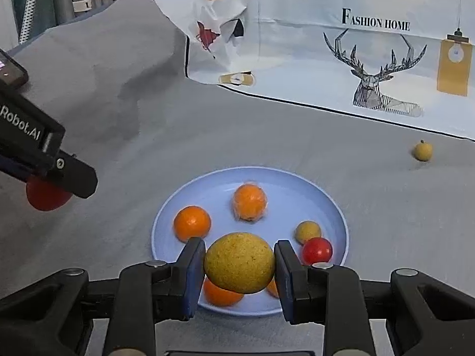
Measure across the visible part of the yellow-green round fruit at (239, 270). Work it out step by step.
Physical size ≈ 2.1 cm
Opposite edges: (239, 232), (239, 294)
Size in the image = 294 - 232 = 62 px
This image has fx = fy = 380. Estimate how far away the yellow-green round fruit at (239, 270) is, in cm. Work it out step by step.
Depth = focal length · physical size / size in the image = 380 · 2.1 / 62 = 12.9 cm
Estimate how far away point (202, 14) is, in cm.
64.4
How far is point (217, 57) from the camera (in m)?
0.696
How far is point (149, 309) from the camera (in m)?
0.075
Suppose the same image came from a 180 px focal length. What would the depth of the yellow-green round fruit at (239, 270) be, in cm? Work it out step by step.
Depth = focal length · physical size / size in the image = 180 · 2.1 / 62 = 6.1 cm
